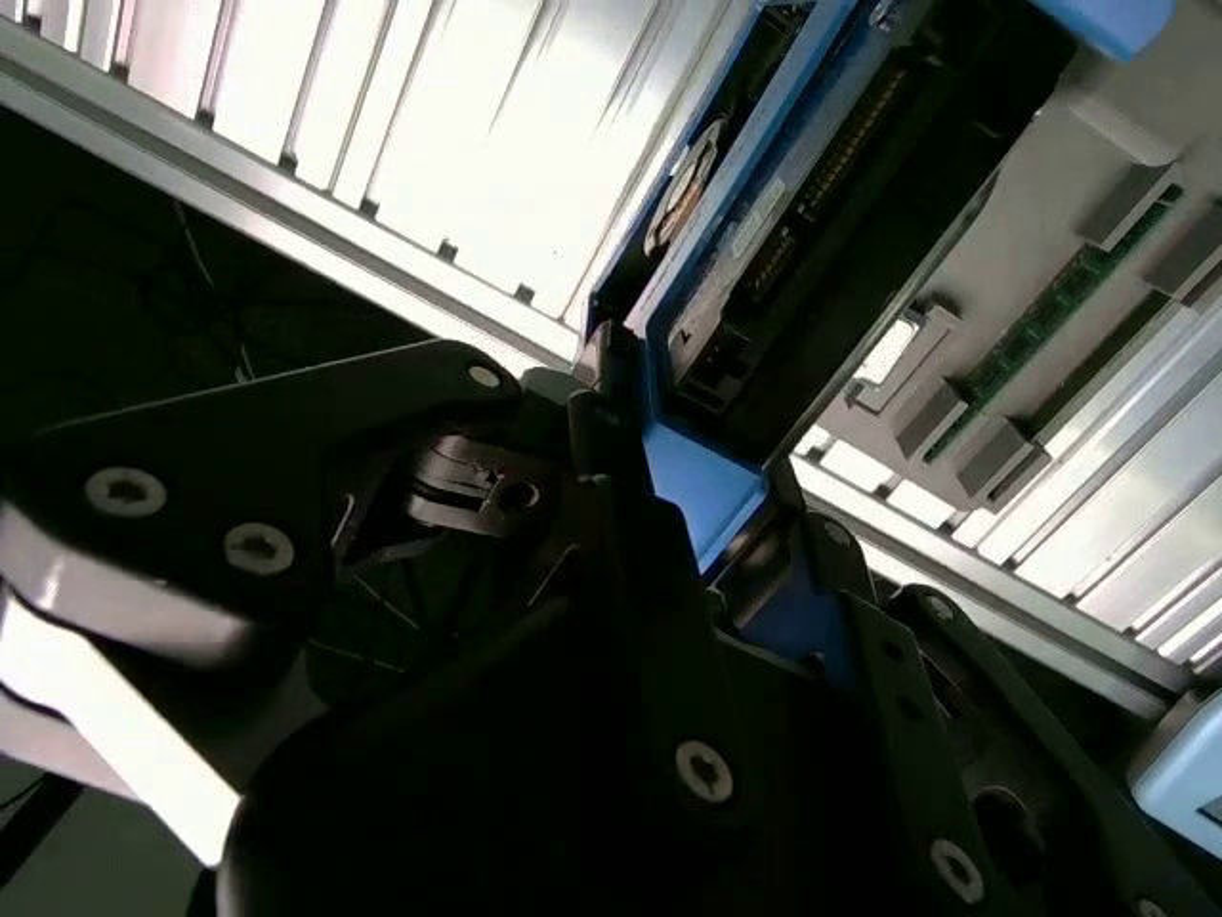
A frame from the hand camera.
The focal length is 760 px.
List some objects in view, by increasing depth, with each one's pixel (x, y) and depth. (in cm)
- green memory module: [1083, 276]; 29.5 cm
- light blue plastic part: [1182, 778]; 39.2 cm

